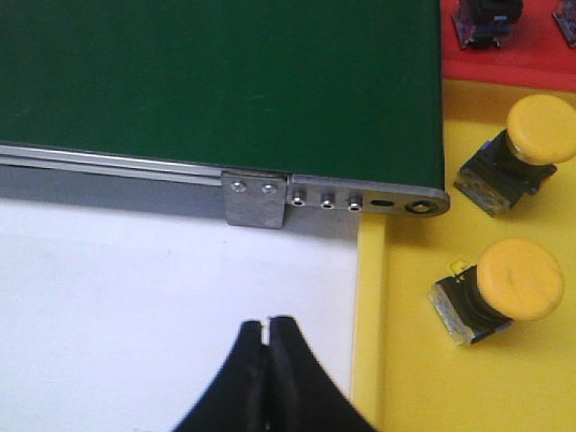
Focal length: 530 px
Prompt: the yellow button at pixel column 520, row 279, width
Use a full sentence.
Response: To fit around the yellow button at pixel column 520, row 279, the fingers should spread 3.7 cm.

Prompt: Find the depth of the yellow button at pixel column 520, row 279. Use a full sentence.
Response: Seen from the camera, the yellow button at pixel column 520, row 279 lies at a depth of 23.7 cm.

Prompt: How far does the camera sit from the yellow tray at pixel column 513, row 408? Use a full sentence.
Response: The yellow tray at pixel column 513, row 408 has a depth from the camera of 28.8 cm.

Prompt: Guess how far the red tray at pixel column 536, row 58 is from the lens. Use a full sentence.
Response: The depth of the red tray at pixel column 536, row 58 is 37.4 cm.

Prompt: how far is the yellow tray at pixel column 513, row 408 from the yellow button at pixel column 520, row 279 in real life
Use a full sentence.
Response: The segment joining the yellow button at pixel column 520, row 279 and the yellow tray at pixel column 513, row 408 has a length of 9.4 cm.

